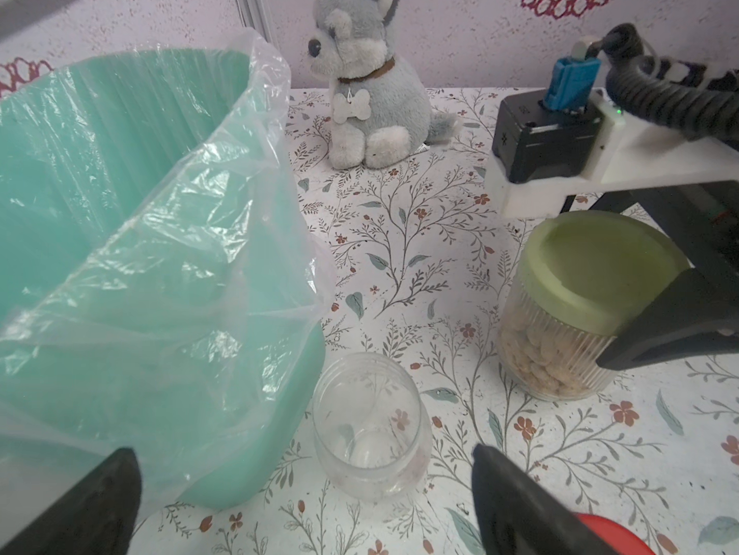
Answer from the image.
The depth of pixel 356,151 is 0.50 metres.
Looking at the upright jar near 565,361 and pixel 321,135, what sits nearer the lens is the upright jar near 565,361.
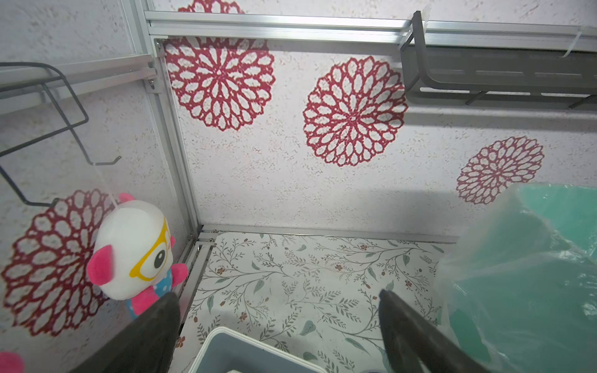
The depth of pixel 280,159 is 0.45 metres.
Looking at the pink-white plush near 135,248 and pixel 344,110, what sits nearer the lens is the pink-white plush near 135,248.
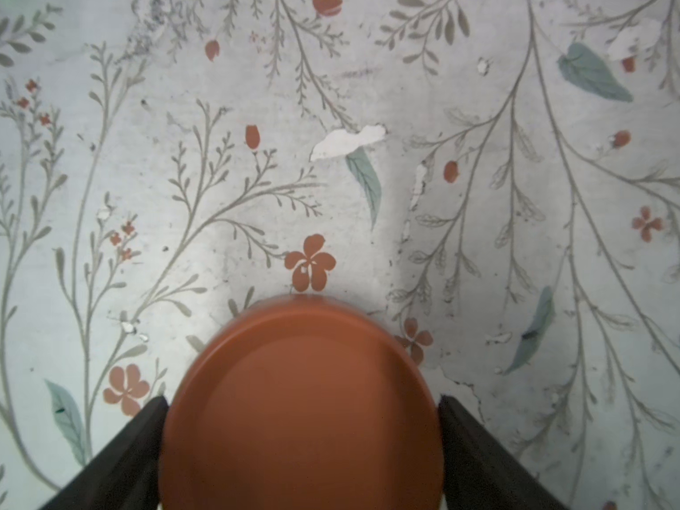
The depth of pixel 346,228 is 0.11 metres.
